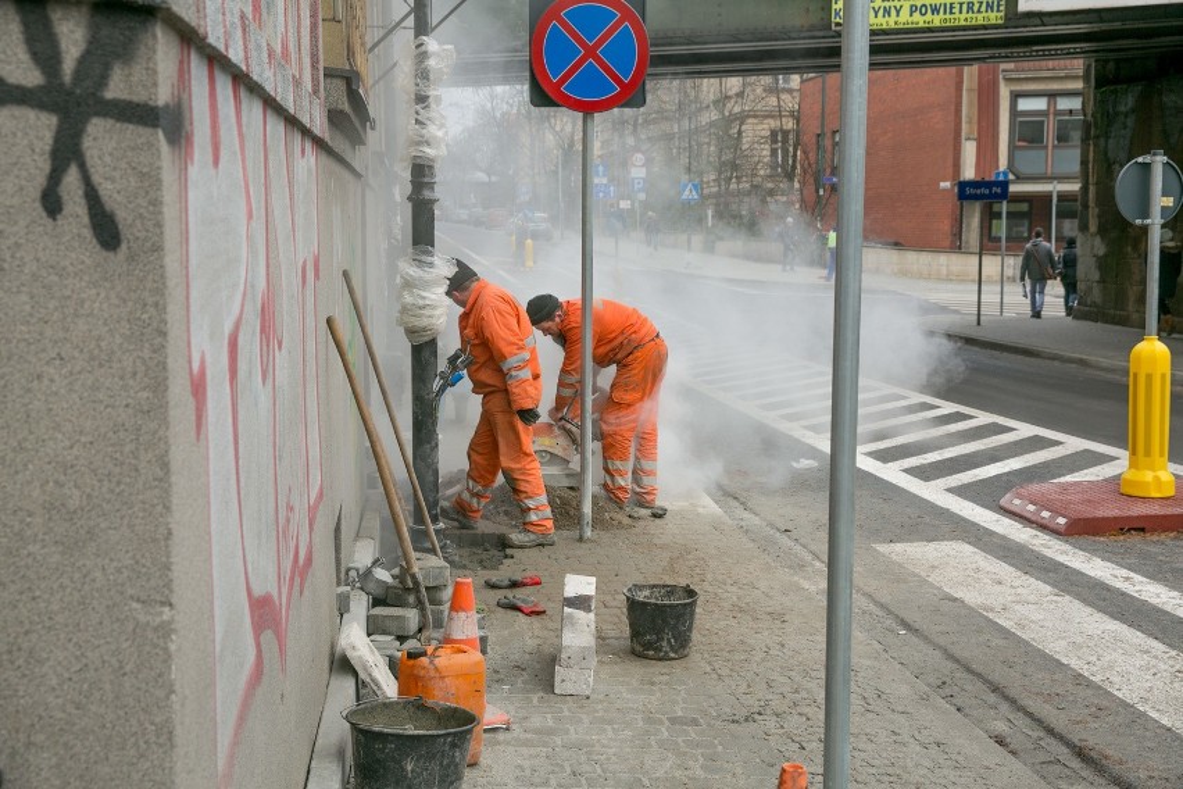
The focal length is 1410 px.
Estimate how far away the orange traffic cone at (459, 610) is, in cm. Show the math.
Endpoints: (469, 577), (457, 644)
Real size ~ 23.7 cm
Size in pixels = sqrt((469 - 457)**2 + (644 - 577)**2) = 68 px
Distance = focal length * real size / size in pixels = 1410 * 23.7 / 68 = 491.4 cm
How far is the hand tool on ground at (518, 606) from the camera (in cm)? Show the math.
Endpoints: (499, 598), (545, 612)
Real size ~ 23.8 cm
Size in pixels = sqrt((545 - 499)**2 + (612 - 598)**2) = 48 px
Distance = focal length * real size / size in pixels = 1410 * 23.8 / 48 = 699.1 cm
